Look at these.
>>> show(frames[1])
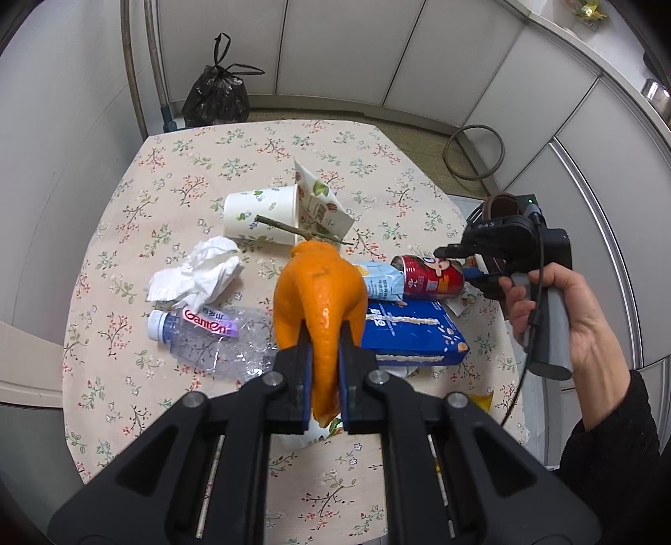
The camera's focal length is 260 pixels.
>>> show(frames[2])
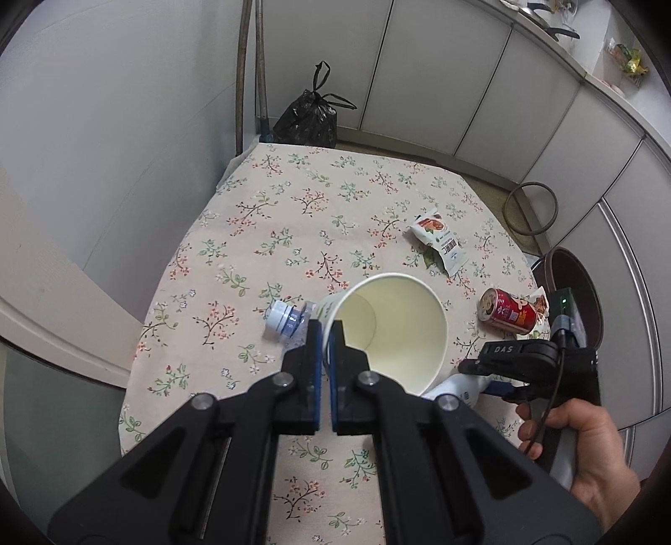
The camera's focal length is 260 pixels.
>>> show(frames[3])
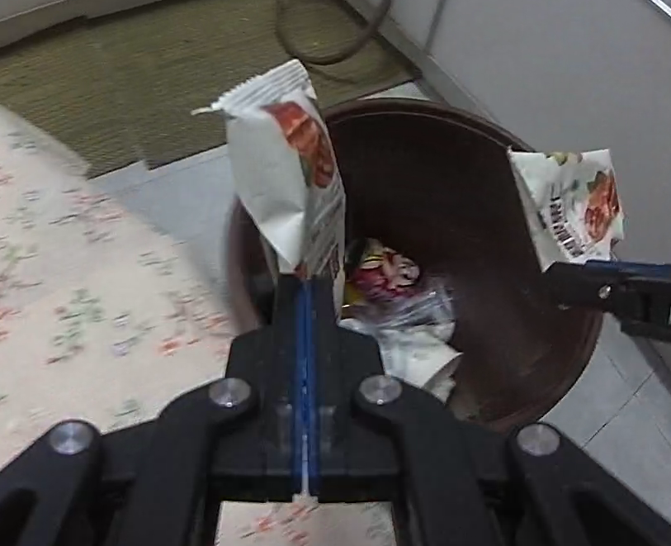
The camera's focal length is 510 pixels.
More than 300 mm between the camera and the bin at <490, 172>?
Yep.

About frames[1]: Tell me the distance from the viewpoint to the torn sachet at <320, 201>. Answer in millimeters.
Roughly 270 mm.

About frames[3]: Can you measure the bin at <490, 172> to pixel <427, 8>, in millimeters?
Roughly 400 mm.

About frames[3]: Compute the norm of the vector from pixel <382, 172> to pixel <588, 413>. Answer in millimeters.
Roughly 412 mm.

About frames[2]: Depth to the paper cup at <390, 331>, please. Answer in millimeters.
Roughly 149 mm.

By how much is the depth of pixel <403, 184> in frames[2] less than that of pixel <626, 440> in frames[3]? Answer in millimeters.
121 mm.

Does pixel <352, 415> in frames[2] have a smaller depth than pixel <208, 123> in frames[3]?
Yep.

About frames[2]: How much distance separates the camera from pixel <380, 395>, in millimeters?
Roughly 69 mm.

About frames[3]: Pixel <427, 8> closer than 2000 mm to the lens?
Yep.

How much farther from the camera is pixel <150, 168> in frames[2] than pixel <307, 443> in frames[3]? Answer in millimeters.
257 mm.

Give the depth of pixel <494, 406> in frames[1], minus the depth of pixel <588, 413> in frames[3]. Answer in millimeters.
-305 mm.

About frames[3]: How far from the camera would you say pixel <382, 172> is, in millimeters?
Roughly 415 mm.

